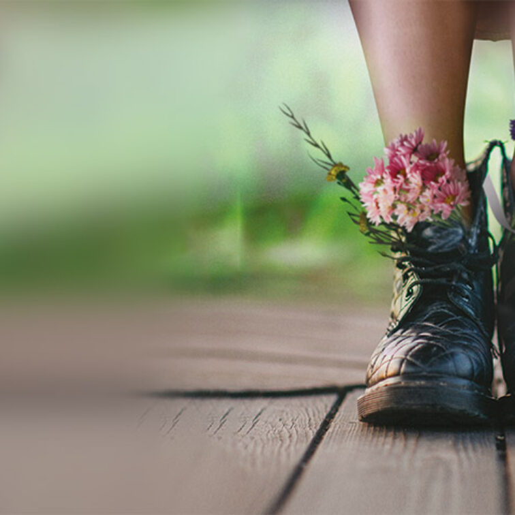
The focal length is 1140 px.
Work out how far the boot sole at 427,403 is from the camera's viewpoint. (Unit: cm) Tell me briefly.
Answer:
83.6 cm or so.
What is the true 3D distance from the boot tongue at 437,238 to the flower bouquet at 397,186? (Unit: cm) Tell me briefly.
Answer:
~5.4 cm
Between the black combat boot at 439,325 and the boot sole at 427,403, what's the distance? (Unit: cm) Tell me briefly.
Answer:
Roughly 8.3 cm.
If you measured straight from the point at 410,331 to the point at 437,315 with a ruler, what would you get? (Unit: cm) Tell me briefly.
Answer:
They're about 2.6 cm apart.
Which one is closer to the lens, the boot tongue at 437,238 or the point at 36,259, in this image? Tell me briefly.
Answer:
I'd say the boot tongue at 437,238.
